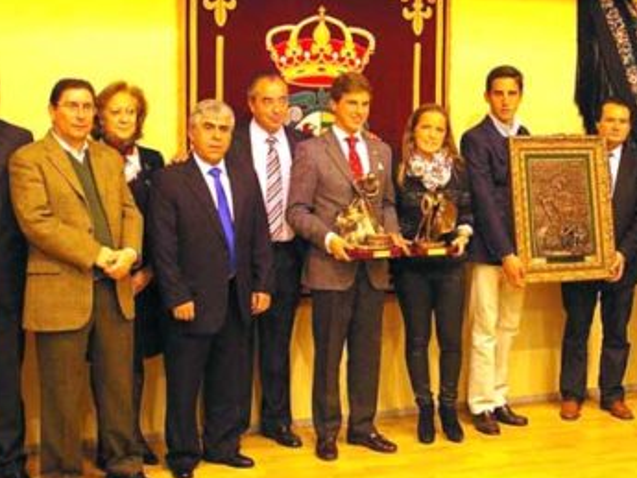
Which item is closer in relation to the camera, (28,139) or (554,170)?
(28,139)

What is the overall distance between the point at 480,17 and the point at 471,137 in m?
0.78

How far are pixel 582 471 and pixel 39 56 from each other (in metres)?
2.70

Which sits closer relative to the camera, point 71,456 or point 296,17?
point 71,456

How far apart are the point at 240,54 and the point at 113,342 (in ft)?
4.72

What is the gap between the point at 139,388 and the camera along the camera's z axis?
4.38 meters

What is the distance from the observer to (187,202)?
13.2ft

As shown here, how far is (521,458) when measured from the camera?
4.42 metres

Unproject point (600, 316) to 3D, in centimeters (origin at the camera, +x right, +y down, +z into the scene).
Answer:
(138, 38, 533)

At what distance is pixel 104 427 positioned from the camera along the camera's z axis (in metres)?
4.01

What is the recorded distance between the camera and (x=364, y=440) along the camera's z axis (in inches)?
180

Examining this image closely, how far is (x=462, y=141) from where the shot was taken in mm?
4705

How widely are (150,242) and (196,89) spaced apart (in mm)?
867

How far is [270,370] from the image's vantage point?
15.2 ft

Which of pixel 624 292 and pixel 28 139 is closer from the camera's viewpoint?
pixel 28 139

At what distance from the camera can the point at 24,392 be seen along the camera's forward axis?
4.50m

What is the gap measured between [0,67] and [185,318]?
129cm

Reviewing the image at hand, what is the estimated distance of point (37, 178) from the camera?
369 cm

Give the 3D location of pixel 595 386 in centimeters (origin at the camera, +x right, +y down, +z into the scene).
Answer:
(140, 75, 553)

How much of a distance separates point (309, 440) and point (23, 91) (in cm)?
185

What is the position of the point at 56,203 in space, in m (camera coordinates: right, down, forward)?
(-0.86, -0.12, 3.70)
